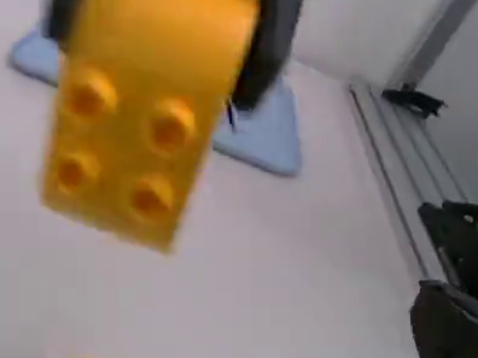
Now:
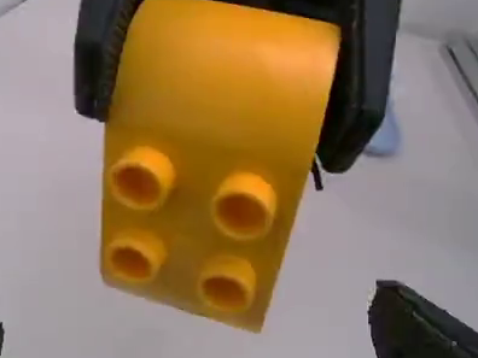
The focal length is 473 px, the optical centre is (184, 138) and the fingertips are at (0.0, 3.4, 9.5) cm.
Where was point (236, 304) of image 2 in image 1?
[154, 216]
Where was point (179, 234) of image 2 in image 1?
[114, 151]
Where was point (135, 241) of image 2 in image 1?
[79, 156]
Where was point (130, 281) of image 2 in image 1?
[69, 193]
